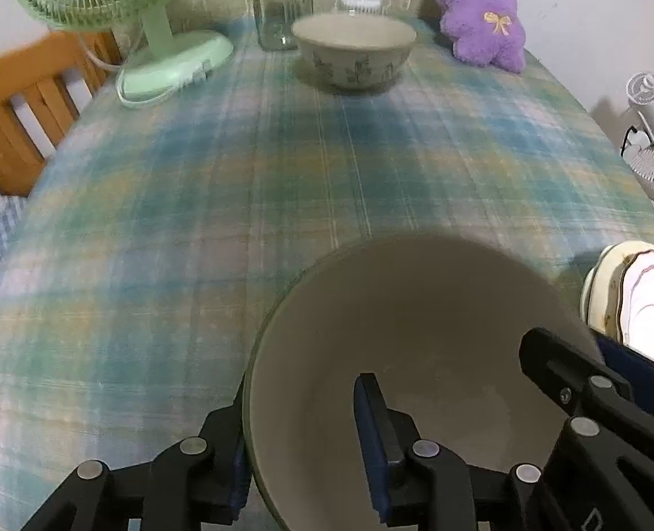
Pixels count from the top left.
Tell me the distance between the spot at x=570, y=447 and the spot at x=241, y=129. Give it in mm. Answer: 329 mm
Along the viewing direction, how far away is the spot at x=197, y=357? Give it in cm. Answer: 18.9 cm
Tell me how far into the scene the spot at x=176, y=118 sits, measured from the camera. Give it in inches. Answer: 12.7 in
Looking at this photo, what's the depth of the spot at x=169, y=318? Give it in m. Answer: 0.202 m
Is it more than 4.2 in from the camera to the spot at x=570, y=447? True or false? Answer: false
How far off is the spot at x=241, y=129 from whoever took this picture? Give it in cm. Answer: 30.4 cm
